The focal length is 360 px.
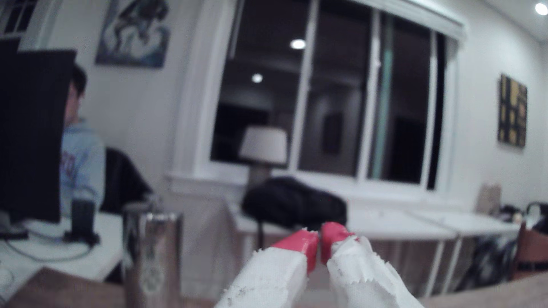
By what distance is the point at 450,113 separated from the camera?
1.461m

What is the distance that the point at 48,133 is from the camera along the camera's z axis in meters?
0.436

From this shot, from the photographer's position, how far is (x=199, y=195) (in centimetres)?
123.4

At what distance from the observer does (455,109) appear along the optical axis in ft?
4.791

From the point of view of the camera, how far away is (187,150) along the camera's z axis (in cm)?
122.7

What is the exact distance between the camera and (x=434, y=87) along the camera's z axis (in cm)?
147.5

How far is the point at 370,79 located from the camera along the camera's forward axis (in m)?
1.412

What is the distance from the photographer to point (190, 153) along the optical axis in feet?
4.033
